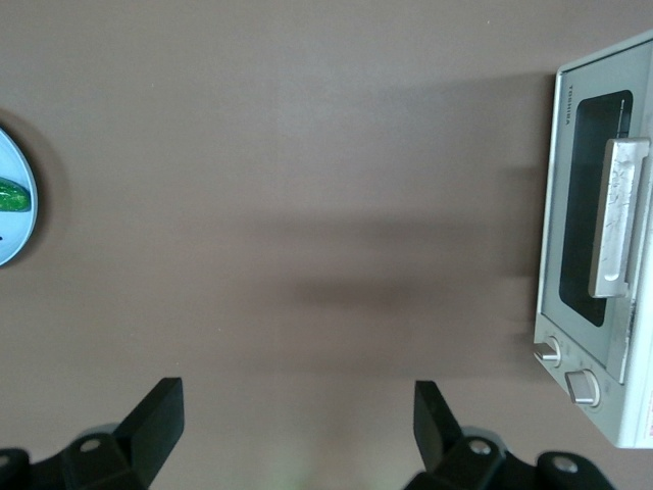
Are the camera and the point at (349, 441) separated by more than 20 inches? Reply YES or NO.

YES

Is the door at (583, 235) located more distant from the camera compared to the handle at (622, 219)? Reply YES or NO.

YES

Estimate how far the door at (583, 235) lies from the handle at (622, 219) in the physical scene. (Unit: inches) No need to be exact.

3 inches

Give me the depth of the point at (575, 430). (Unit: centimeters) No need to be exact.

59 centimeters

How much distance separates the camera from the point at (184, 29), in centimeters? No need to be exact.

48 centimeters

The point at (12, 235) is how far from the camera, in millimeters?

538 millimeters

